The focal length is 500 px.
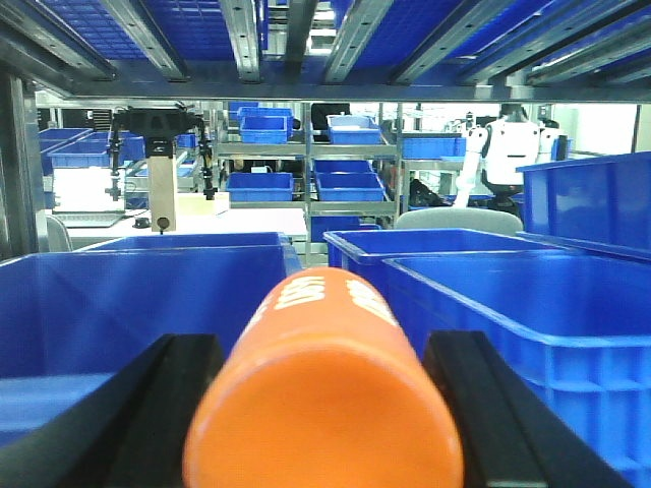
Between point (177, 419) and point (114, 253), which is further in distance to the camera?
point (114, 253)

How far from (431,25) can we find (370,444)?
80.2 centimetres

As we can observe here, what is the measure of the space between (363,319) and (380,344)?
0.057ft

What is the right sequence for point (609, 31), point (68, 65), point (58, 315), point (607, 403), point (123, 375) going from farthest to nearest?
point (68, 65) → point (609, 31) → point (58, 315) → point (607, 403) → point (123, 375)

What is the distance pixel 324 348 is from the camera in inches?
3.36

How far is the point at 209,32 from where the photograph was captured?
81.3 cm

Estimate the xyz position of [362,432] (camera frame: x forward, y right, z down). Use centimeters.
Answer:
(8.3, 0.8, 3.5)

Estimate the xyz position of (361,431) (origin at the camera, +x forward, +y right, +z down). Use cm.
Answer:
(8.3, 0.8, 3.4)

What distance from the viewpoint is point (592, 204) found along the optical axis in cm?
87.1

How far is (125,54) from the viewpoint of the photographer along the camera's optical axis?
0.94 meters

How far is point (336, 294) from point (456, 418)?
0.05 meters

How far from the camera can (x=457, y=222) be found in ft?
5.54

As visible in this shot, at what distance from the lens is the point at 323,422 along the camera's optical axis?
84 mm

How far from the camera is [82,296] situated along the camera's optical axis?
64.6 centimetres

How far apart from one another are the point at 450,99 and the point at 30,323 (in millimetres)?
918

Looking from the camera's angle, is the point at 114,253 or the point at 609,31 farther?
the point at 609,31

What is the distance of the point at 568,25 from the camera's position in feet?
2.32

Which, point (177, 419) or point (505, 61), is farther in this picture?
point (505, 61)

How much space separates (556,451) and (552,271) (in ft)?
2.33

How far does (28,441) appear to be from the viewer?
3.06 inches

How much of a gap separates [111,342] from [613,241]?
0.77m

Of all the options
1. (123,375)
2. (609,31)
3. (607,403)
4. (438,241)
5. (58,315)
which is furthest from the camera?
(438,241)

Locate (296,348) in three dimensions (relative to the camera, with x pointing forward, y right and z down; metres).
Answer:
(0.086, -0.002, 0.022)
